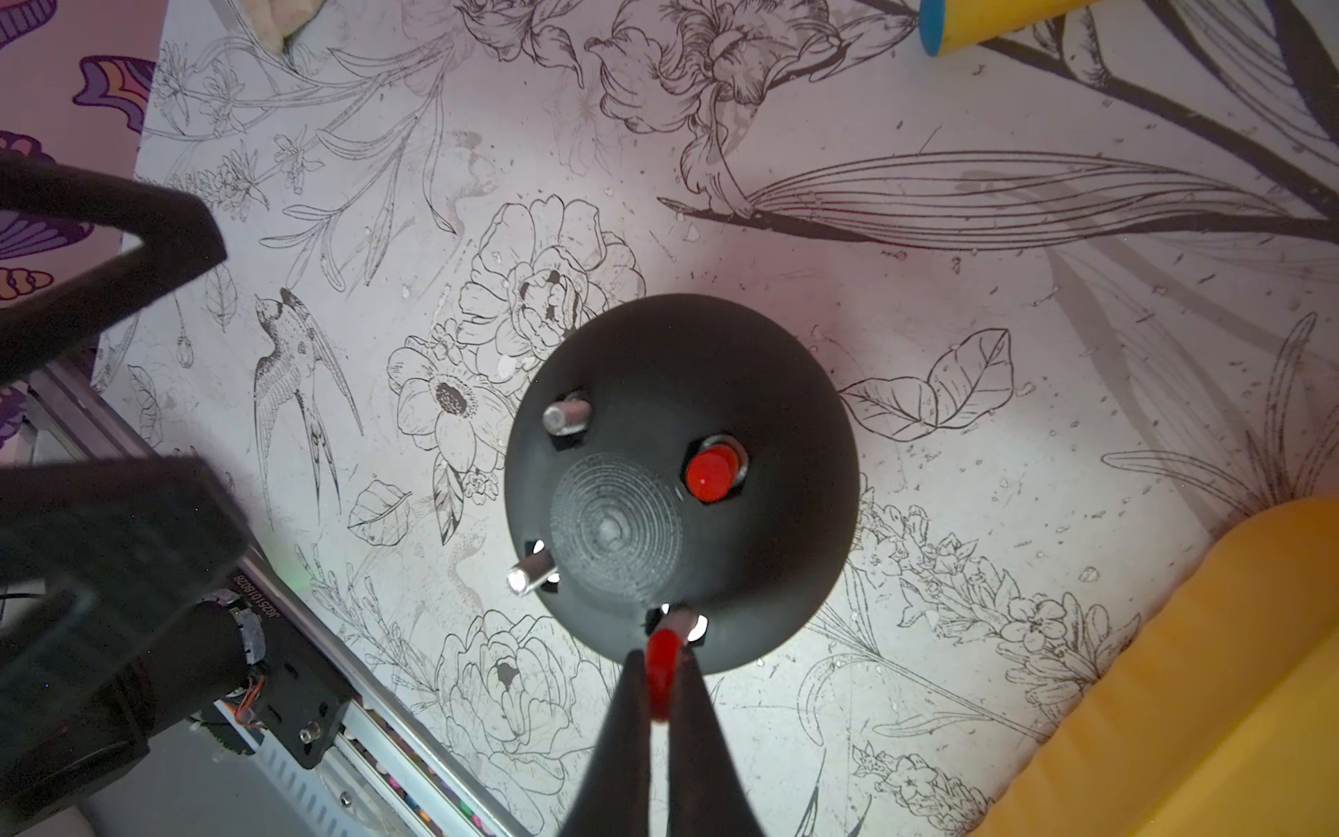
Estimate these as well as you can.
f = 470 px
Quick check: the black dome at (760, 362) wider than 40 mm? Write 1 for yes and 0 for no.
1
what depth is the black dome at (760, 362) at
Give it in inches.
5.0 in
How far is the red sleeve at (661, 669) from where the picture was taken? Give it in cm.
9.3 cm
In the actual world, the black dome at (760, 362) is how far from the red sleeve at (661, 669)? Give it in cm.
7.3 cm
